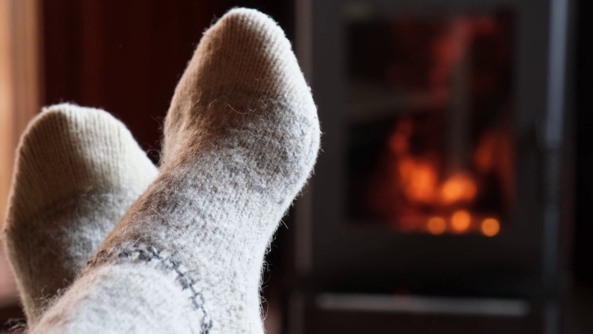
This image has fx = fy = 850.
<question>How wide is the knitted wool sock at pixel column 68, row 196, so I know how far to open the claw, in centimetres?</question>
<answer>roughly 9.2 cm</answer>
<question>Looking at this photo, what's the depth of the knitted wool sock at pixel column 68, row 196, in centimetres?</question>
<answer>Its depth is about 68.5 cm.</answer>
